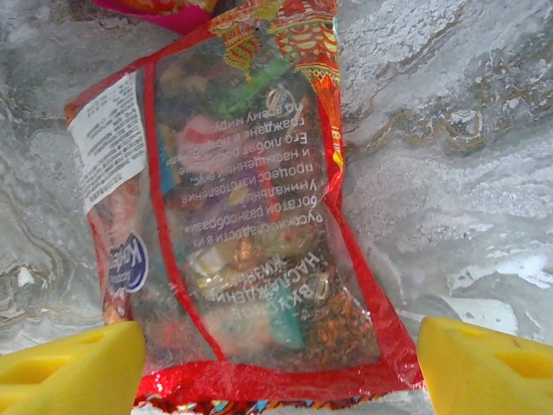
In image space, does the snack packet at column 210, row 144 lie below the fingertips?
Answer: no
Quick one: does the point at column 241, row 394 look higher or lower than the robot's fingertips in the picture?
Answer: lower
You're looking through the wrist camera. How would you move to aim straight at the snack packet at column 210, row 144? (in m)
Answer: left by 0.035; up by 0.027
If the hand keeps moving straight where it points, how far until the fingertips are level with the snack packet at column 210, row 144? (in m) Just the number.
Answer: 0.102
